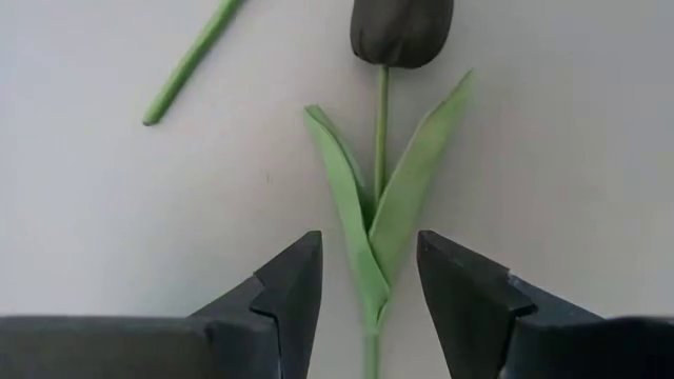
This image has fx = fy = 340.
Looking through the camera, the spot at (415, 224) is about 14 centimeters away.
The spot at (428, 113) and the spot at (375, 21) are 4 centimeters apart.
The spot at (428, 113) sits 14 centimeters from the camera.
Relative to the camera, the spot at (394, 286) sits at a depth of 15 centimeters.
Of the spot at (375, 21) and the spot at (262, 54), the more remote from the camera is the spot at (262, 54).
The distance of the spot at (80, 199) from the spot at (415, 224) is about 14 centimeters.
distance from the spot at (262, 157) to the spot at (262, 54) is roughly 4 centimeters
